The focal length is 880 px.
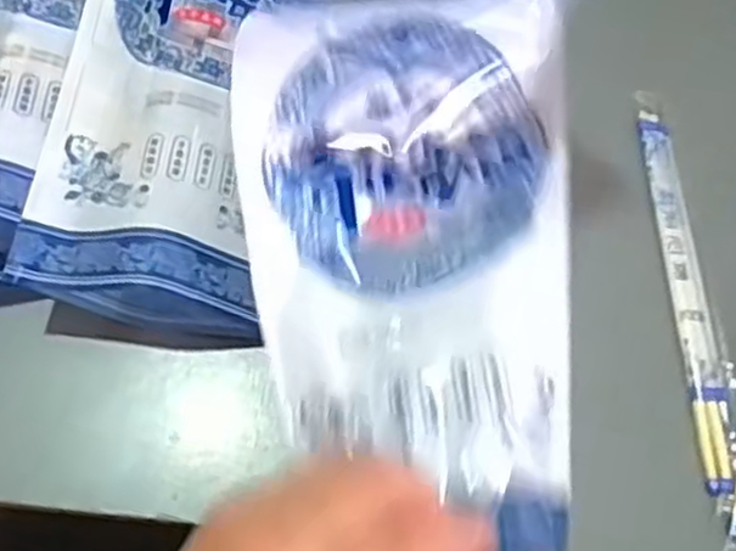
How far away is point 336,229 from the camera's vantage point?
1.215 ft

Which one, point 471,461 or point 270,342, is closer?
point 471,461

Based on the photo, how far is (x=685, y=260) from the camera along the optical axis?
0.44 meters

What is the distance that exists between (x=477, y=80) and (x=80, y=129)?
190mm

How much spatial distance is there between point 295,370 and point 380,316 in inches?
1.64

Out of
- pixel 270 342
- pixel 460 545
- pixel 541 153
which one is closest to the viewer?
pixel 460 545

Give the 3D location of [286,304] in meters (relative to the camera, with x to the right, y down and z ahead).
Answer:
(-0.033, 0.012, 0.357)

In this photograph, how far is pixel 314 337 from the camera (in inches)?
13.87

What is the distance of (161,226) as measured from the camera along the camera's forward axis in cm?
38.8

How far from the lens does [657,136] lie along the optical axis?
1.510 feet

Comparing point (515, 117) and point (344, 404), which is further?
point (515, 117)

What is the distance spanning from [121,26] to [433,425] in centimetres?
26.1

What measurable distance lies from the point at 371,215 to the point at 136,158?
0.12 meters

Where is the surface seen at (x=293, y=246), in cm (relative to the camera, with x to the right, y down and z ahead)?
(-3.1, -1.2, 36.4)

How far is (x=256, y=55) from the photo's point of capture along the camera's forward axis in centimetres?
34.9

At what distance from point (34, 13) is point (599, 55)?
34.2 centimetres

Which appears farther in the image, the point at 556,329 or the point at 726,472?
the point at 726,472

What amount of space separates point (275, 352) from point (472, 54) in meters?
0.16

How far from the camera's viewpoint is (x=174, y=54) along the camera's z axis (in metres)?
0.43

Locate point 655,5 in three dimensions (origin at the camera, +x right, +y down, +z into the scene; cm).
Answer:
(18.0, -16.9, 55.2)

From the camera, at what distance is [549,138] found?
389mm

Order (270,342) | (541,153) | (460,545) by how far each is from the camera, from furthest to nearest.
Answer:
(541,153) → (270,342) → (460,545)

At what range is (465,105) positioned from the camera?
0.39 meters
